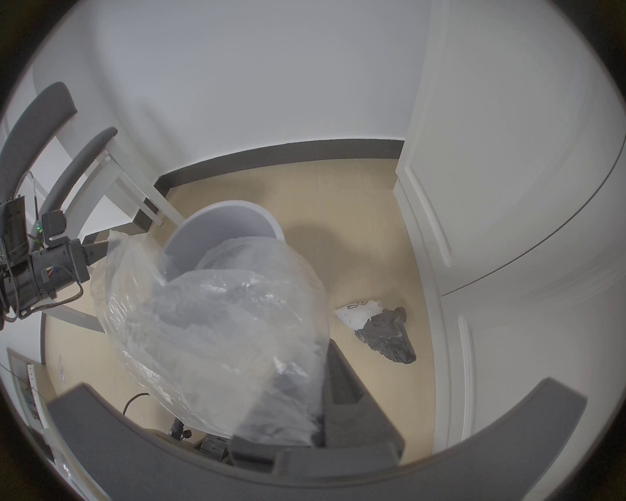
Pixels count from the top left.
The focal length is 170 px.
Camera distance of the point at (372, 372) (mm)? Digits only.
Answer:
319
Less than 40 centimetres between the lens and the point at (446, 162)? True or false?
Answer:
true
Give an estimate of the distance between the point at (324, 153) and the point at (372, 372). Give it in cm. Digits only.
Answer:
75.0
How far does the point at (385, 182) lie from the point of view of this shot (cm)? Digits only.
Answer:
57.8
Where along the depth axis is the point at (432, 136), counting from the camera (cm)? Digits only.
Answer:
26.4
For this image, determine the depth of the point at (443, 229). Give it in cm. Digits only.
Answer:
28.7
